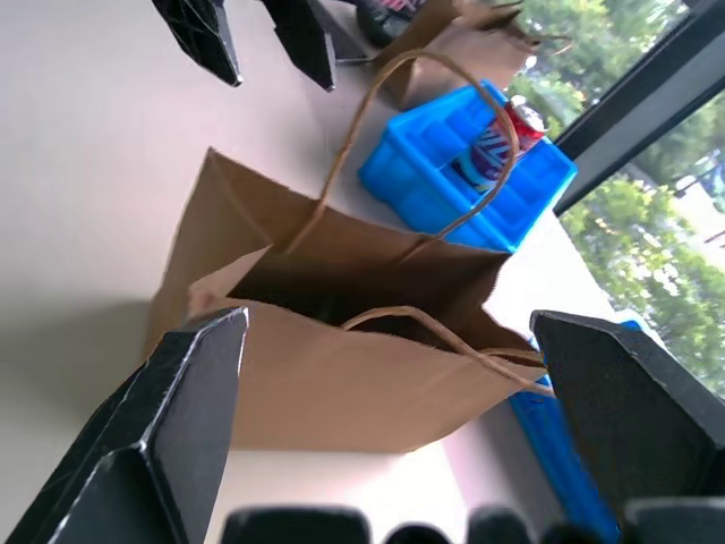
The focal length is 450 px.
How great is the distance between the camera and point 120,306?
0.284m

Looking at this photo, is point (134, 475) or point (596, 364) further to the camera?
point (596, 364)

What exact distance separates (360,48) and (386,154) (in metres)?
0.280

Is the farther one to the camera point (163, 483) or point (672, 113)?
point (672, 113)

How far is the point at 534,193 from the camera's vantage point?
0.650 meters

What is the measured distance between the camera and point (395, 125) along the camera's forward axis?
0.467m

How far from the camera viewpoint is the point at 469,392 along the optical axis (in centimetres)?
27.4

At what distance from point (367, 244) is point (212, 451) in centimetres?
19.2

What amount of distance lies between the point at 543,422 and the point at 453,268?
201mm

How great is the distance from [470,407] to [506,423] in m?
0.151

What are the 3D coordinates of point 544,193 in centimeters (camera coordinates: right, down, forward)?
(27.2, -11.4, 64.5)

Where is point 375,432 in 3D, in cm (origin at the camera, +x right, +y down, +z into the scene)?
(1.2, 10.7, 29.6)

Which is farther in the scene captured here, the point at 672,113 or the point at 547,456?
the point at 672,113

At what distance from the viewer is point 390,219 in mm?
502

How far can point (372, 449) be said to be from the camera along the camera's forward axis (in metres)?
0.323

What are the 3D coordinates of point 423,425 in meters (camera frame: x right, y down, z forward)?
(0.045, 0.105, 0.303)

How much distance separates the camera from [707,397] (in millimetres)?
64

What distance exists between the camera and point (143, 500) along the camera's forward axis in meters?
0.059

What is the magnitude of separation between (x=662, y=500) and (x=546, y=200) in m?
0.592

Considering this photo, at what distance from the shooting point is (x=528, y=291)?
0.558 meters

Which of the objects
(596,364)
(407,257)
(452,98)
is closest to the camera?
(596,364)

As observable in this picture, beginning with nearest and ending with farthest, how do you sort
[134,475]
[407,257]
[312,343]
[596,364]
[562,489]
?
[134,475] < [596,364] < [312,343] < [407,257] < [562,489]

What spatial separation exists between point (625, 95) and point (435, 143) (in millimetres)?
470
